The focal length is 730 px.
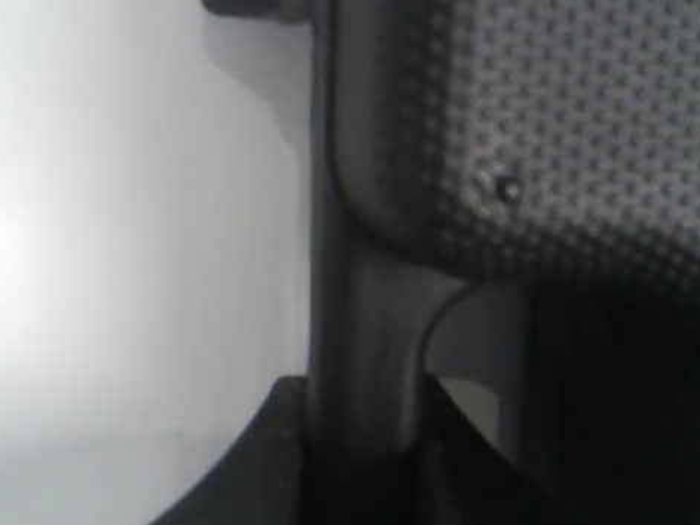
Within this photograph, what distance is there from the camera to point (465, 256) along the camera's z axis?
0.071 meters

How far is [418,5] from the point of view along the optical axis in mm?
67

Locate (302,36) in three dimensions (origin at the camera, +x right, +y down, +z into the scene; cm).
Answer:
(-0.8, -3.7, 11.9)

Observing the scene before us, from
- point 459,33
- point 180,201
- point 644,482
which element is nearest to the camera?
point 459,33

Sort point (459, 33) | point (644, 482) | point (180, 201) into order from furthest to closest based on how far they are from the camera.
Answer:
point (180, 201) → point (644, 482) → point (459, 33)

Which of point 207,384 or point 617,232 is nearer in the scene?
point 617,232

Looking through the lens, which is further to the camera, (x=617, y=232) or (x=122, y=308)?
(x=122, y=308)

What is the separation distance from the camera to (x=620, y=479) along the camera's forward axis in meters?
0.095

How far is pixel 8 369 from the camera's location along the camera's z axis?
0.398ft

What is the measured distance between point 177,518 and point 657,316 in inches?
2.28

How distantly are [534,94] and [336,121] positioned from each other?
0.069 ft

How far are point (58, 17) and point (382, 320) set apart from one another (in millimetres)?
69

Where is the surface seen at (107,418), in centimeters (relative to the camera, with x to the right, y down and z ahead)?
(-4.2, 2.7, 12.6)

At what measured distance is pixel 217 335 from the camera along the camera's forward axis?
0.127m

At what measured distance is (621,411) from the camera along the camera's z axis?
0.095m

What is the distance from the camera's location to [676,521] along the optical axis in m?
0.087

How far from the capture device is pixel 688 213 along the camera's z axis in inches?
2.86

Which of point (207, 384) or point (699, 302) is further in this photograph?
point (207, 384)

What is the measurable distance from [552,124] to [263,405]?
0.060 m

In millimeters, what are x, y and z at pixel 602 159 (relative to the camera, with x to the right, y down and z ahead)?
(24, -10, 70)

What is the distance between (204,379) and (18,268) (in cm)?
3.5

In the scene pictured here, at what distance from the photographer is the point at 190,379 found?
0.128 meters
